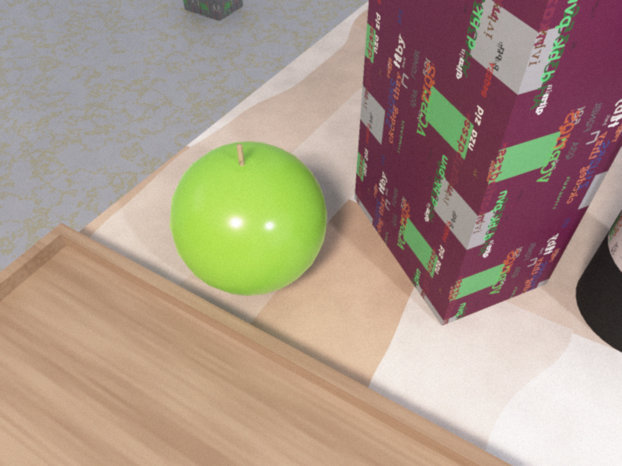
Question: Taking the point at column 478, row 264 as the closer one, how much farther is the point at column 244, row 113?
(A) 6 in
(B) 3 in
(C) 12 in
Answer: A

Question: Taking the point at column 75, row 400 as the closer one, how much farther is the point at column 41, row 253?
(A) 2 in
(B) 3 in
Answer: A

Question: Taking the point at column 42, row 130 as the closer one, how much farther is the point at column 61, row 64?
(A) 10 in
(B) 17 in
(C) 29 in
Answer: A

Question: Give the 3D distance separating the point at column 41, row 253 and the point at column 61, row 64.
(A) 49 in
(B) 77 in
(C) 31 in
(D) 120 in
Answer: B

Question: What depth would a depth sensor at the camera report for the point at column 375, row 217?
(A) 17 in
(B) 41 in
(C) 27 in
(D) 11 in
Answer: D

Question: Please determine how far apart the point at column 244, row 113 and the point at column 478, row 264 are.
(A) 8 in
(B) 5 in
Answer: A

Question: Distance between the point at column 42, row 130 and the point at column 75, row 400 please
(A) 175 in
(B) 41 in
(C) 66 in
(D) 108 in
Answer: C

